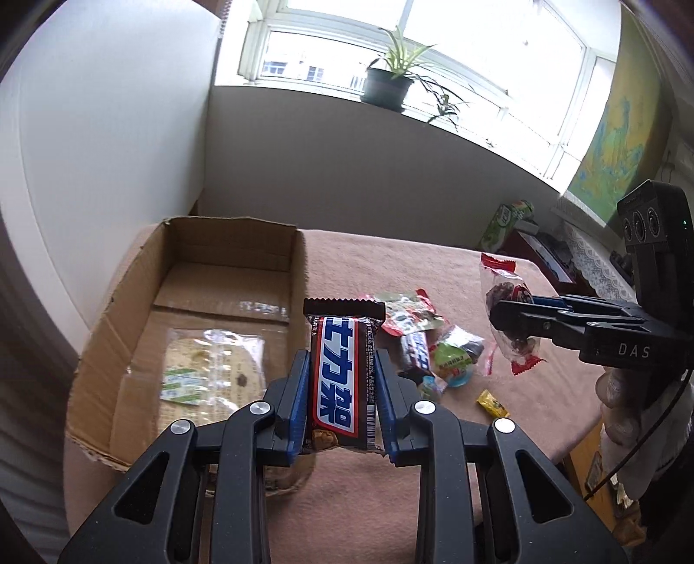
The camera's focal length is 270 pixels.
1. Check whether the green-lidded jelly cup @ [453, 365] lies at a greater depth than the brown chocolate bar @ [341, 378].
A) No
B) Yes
B)
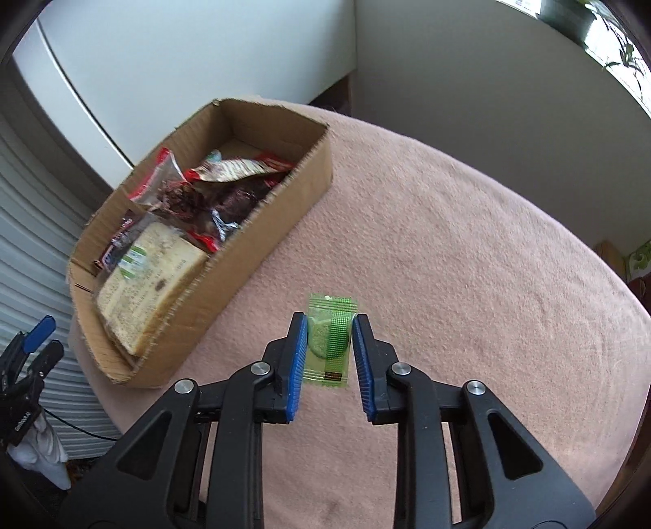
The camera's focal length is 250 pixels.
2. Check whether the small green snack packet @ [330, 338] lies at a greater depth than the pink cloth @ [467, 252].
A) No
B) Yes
A)
